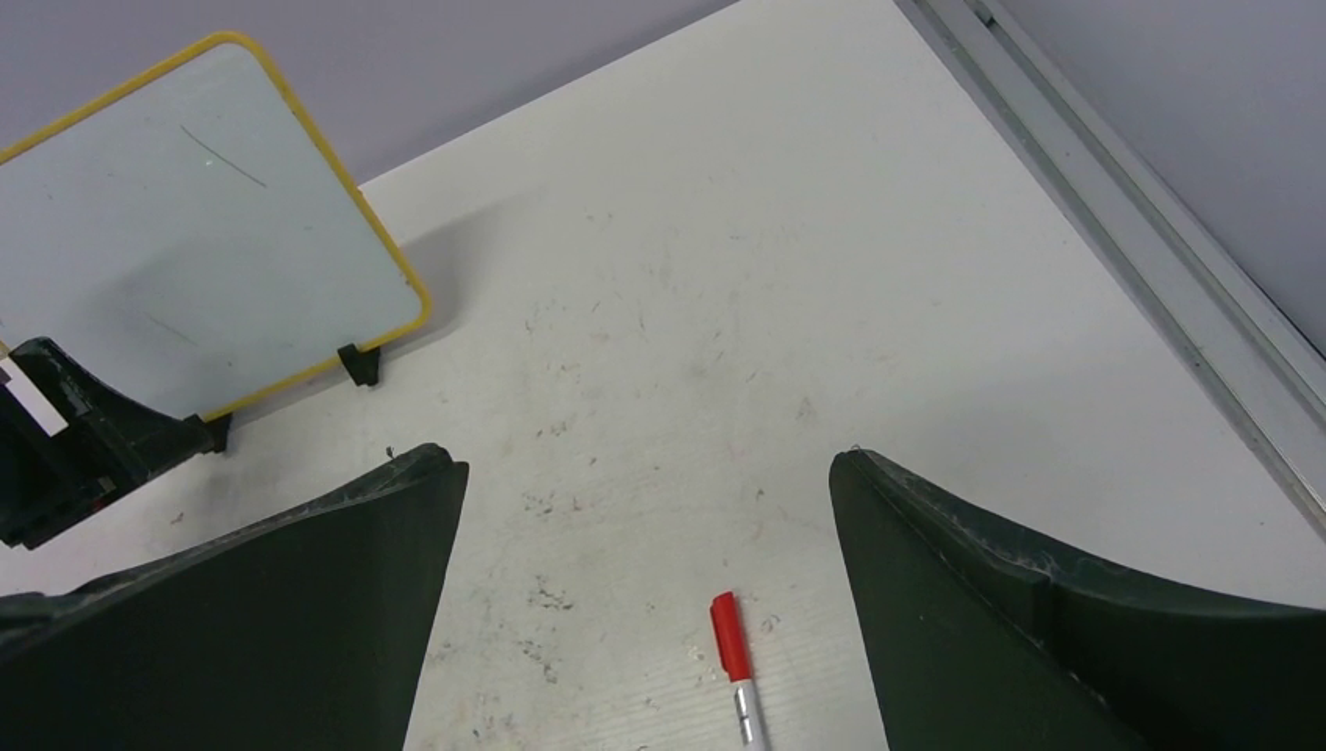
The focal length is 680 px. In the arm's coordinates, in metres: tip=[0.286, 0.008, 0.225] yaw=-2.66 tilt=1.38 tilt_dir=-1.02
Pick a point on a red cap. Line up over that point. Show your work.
Red cap: pixel (734, 657)
Going straight down, the gripper lands at: (805, 615)
Offset right in the picture: about -0.036 m
Offset up in the picture: about -0.019 m
Picture right, in the arm's axes = (cos(yaw), sin(yaw)) = (cos(-2.66), sin(-2.66)) = (-0.886, -0.463)
Picture up, in the arm's axes = (-sin(yaw), cos(yaw)) = (0.463, -0.886)
Move = offset right * picture right + offset up * picture up = -0.036 * (-0.886, -0.463) + (-0.019) * (0.463, -0.886) = (0.023, 0.034) m
Goal = tip + move = (0.286, 0.008) + (0.023, 0.034) = (0.309, 0.042) m
Distance to move = sqrt(0.023^2 + 0.034^2) = 0.041 m
Lined up before the move (within 0.02 m)? 0.041 >= 0.02, so no
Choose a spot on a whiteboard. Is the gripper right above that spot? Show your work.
Whiteboard: pixel (205, 265)
Going straight down, the gripper lands at: (805, 615)
Offset right in the picture: about -0.366 m
Offset up in the picture: about 0.231 m
Picture right, in the arm's axes = (cos(yaw), sin(yaw)) = (cos(-2.66), sin(-2.66)) = (-0.886, -0.463)
Picture up, in the arm's axes = (-sin(yaw), cos(yaw)) = (0.463, -0.886)
Move = offset right * picture right + offset up * picture up = -0.366 * (-0.886, -0.463) + 0.231 * (0.463, -0.886) = (0.431, -0.035) m
Goal = tip + move = (0.286, 0.008) + (0.431, -0.035) = (0.717, -0.027) m
Distance to move = sqrt(0.431^2 + (-0.035)^2) = 0.432 m
Lined up (within 0.02 m)? 0.432 >= 0.02, so no
